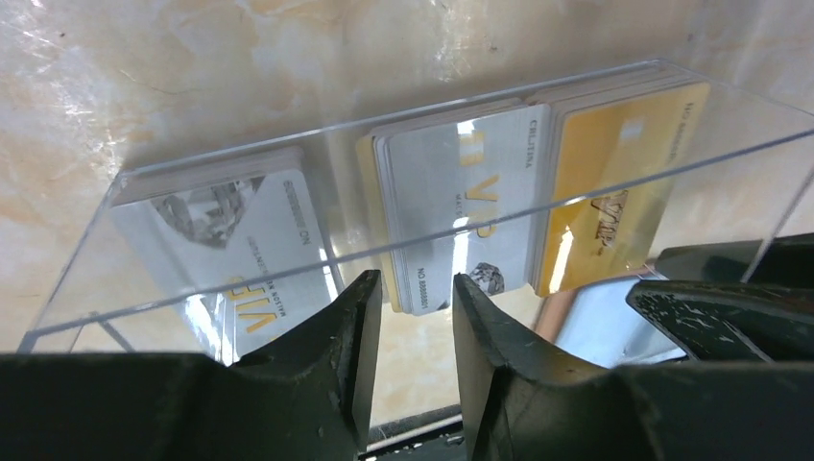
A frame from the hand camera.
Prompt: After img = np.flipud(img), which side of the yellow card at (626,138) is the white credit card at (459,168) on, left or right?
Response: left

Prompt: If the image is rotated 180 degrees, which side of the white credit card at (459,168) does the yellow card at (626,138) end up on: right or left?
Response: left

